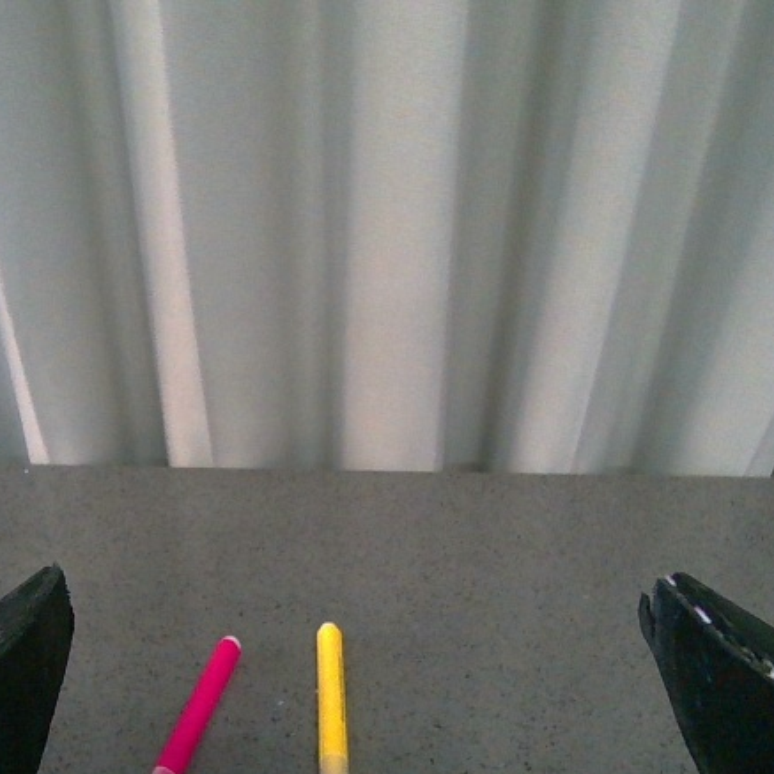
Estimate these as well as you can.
Query: Figure out the three-component gripper-frame offset to the pink pen.
[A] left 7.0cm / down 26.7cm / forward 16.0cm
[B] right 7.0cm / up 26.7cm / forward 16.0cm
[C] left 7.0cm / up 26.7cm / forward 16.0cm
[D] right 7.0cm / down 26.7cm / forward 16.0cm
Result: A
